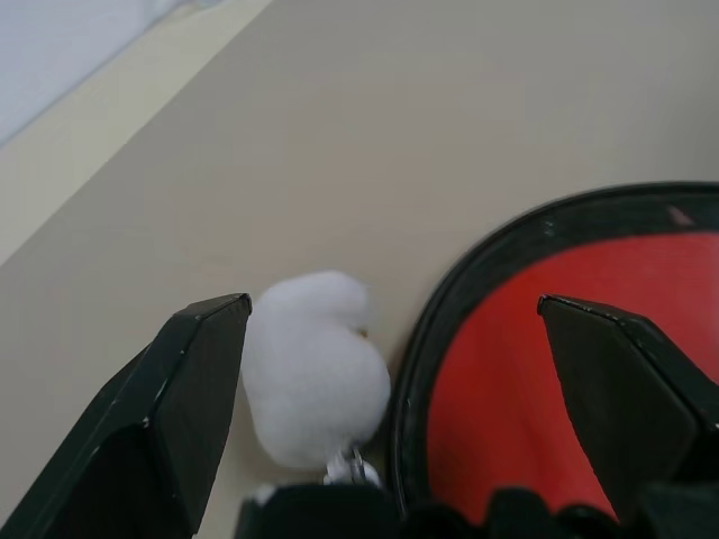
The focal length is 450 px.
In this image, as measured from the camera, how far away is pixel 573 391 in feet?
0.291

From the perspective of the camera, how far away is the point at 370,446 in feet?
0.476

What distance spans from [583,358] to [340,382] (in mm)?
68

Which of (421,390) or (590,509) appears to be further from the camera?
(421,390)

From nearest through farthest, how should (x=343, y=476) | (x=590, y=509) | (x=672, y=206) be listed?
1. (x=590, y=509)
2. (x=343, y=476)
3. (x=672, y=206)

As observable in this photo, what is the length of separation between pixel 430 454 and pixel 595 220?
11.6 cm

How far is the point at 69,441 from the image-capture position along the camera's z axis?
0.057 metres

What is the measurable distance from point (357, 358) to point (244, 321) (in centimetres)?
4.6

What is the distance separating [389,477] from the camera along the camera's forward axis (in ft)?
0.425

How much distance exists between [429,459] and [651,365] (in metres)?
0.079

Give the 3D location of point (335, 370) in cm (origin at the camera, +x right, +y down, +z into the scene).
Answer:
(-0.7, 2.9, 13.0)

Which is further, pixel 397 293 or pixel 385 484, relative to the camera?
pixel 397 293

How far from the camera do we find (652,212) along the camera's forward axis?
177 mm

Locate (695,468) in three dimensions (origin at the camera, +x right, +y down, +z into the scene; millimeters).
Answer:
(46, 27, 59)

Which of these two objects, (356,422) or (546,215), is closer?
(356,422)

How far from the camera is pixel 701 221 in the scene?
17.0 centimetres

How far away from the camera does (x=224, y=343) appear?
0.085 metres

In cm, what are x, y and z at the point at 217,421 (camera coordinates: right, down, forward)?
(-2.6, 2.7, 8.0)

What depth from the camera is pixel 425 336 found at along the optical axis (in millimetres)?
154

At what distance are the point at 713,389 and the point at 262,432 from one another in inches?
4.36

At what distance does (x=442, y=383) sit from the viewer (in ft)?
0.472

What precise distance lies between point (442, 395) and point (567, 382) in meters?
0.055

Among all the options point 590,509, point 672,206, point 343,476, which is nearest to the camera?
point 590,509
